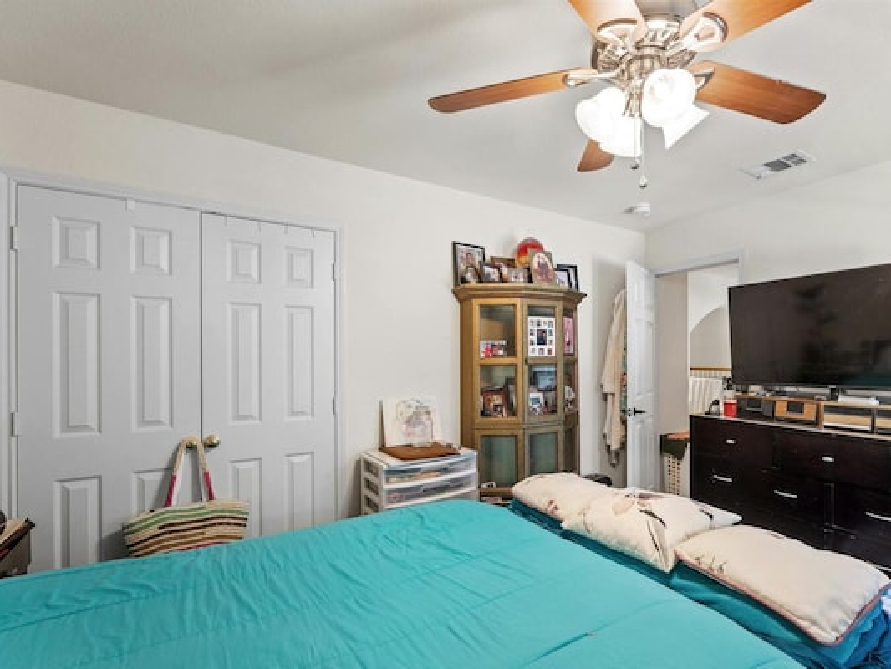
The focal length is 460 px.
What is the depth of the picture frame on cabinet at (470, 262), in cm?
311.9
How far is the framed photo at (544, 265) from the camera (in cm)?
324.3
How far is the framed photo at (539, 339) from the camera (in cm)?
315.4
